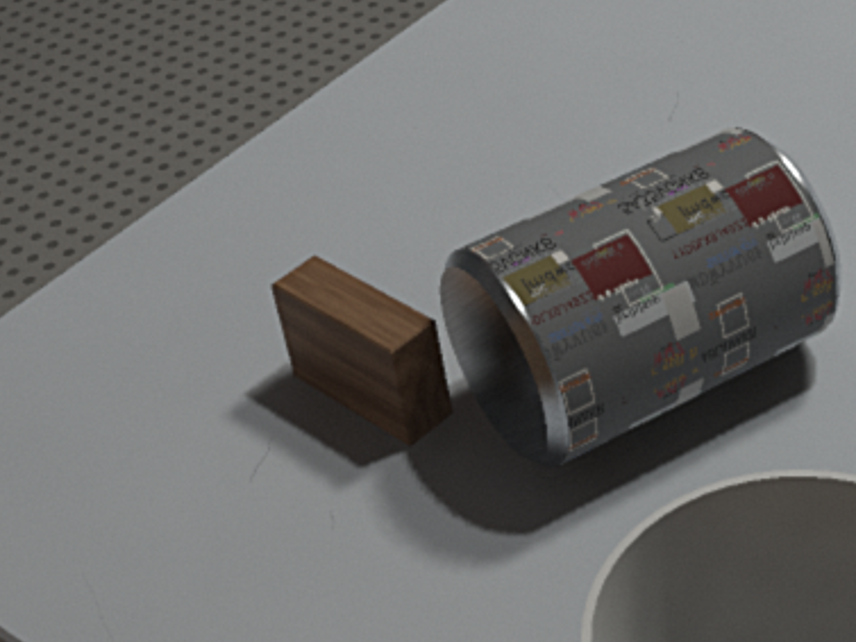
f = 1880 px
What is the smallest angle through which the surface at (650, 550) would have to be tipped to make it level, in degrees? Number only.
90
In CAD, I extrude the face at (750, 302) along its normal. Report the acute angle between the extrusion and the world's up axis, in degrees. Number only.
74
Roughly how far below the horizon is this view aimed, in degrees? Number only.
39
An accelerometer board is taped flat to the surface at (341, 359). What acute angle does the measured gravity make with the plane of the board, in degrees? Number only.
0
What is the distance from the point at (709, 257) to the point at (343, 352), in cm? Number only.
12.5
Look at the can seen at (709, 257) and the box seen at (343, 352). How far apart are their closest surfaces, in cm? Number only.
0.6
